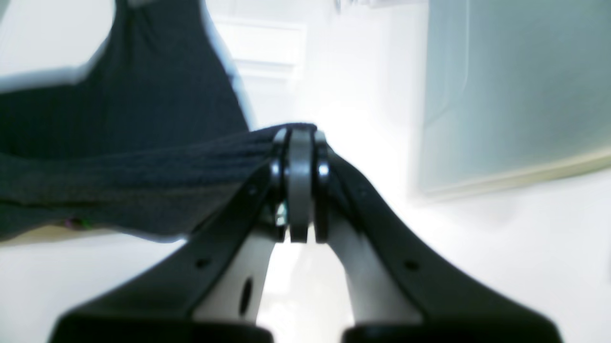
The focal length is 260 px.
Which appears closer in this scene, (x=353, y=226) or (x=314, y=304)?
(x=353, y=226)

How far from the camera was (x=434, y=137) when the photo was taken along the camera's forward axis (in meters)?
0.43

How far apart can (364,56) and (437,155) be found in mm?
216

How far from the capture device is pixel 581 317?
0.38 metres

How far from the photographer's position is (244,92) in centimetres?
44.1

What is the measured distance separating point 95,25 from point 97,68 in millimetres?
106

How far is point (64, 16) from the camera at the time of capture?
45.0 centimetres

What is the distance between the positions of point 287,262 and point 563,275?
43.0 centimetres

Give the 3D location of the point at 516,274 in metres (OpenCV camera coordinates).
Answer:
(0.321, 0.158, 0.396)

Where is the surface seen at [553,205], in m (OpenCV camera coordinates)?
(0.408, 0.056, 0.426)

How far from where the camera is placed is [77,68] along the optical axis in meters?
0.42

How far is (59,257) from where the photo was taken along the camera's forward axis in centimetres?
35.5

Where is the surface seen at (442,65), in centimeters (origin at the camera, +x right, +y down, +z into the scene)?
(23.6, -18.5, 45.0)

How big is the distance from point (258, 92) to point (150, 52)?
181mm

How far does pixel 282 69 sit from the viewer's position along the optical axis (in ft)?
1.49

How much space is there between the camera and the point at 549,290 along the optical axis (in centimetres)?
39.2

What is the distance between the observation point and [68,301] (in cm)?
34.3

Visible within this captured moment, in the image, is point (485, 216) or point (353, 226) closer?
point (353, 226)

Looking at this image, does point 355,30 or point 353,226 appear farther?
point 355,30

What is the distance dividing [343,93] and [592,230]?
18.37 inches

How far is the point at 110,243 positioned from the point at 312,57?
42.7 centimetres
